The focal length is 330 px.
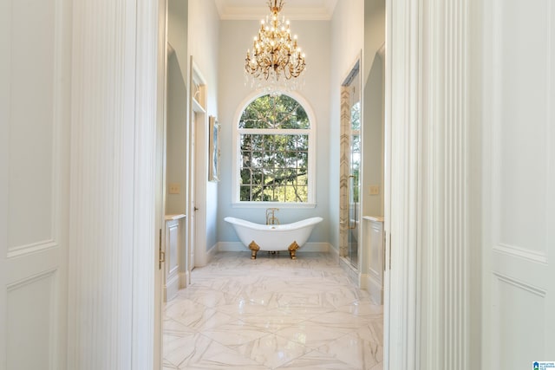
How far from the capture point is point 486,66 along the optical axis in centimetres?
100

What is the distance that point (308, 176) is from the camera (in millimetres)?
6219

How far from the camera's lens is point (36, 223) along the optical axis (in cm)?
101

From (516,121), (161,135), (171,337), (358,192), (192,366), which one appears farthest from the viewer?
(358,192)

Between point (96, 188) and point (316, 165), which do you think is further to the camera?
point (316, 165)

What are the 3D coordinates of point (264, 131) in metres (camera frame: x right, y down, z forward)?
(-0.26, -1.02, 6.21)

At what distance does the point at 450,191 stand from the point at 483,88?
33 cm

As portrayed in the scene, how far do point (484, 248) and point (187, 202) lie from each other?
3239mm

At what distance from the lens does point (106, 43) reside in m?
1.14

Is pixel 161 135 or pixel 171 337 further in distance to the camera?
pixel 171 337

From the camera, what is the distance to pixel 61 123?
1091mm

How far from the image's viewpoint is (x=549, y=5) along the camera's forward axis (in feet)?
2.63

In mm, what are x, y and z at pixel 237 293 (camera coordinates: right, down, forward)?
(-454, 1219, 3670)

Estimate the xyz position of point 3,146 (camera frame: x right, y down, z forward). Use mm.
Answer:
(-742, -104, 885)

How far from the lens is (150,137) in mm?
1186

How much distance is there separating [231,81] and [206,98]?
132cm

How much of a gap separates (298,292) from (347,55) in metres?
3.27

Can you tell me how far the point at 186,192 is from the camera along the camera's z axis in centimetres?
375

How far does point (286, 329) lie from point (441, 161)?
211 centimetres

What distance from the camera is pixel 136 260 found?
45.8 inches

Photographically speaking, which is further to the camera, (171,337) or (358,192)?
(358,192)

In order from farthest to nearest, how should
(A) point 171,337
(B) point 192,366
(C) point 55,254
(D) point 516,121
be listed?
(A) point 171,337
(B) point 192,366
(C) point 55,254
(D) point 516,121

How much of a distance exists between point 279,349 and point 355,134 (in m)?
3.07
